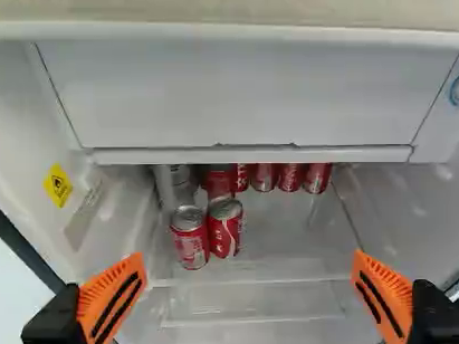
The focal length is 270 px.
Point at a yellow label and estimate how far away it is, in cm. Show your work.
Pixel: (57, 183)
Endpoints: (48, 170), (67, 199)
Span in the image = √((67 - 48)² + (199 - 170)²) = 35 px
Physical span ≈ 3.1 cm
Distance from the camera = focal length · physical span / span in the image = 270 · 3.1 / 35 = 23.9 cm
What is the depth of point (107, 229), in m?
0.326
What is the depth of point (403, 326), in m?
0.121
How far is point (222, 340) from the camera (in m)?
0.693
